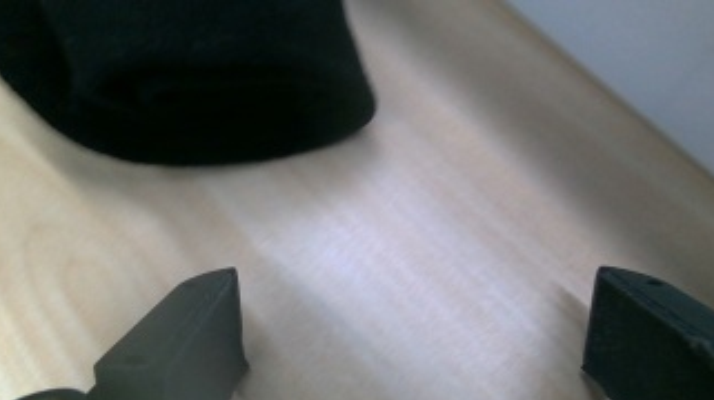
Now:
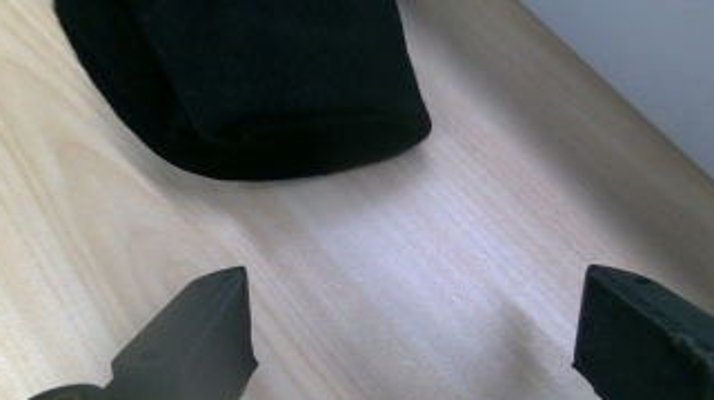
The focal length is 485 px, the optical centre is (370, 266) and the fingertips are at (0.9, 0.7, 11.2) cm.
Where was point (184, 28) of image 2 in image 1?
out of view
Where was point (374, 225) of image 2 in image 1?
[314, 219]
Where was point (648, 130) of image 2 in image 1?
[625, 114]
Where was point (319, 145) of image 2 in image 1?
[244, 121]
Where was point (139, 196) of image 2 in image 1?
[43, 186]
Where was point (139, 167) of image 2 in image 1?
[45, 153]
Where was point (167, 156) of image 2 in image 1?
[73, 134]
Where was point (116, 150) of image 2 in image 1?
[22, 133]
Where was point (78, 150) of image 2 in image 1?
out of view
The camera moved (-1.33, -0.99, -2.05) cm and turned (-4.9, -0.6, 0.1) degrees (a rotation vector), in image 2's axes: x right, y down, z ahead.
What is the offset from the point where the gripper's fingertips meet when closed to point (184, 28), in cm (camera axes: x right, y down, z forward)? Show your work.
In image 1: out of view, so can't triangulate
Depth ≈ 10.5 cm
Right of the camera = (x - centre x) · depth / focal length = (184 - 370) · 10.5 / 485 = -4.0 cm
Down from the camera = (y - centre y) · depth / focal length = (28 - 266) · 10.5 / 485 = -5.2 cm
Offset = (right, down, depth) - fingertips = (-4.0, -5.2, 10.5) - (0.9, 0.7, 11.2) = (-4.9, -5.9, -0.7) cm
Would closing now pinch that exact spot? no
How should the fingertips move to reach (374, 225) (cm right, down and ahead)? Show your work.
In image 1: (314, 219)
Lens distortion: small
Without the rotation = (314, 219) rotated by (4.9, 0.6, -0.1) degrees = (318, 177)
Disparity in x = 318 - 374 = -56 px
Pixels from centre = 318 - 370 = -52 px
Depth = (focal length · move right - pixels from centre · move ahead) / disparity = (485 · (-1.33) - (-52) · (-2.05)) / (-56) = (-645.05 - 106.6) / (-56) = -751.65 / (-56) = 13.4 cm
Right of the camera = (x - centre x) · depth / focal length = (374 - 370) · 13.4 / 485 = 0.1 cm
Down from the camera = (y - centre y) · depth / focal length = (225 - 266) · 13.4 / 485 = -1.1 cm
Offset = (right, down, depth) - fingertips = (0.1, -1.1, 13.4) - (0.9, 0.7, 11.2) = (-0.8, -1.8, 2.2) cm
Would closing now pinch that exact spot? no
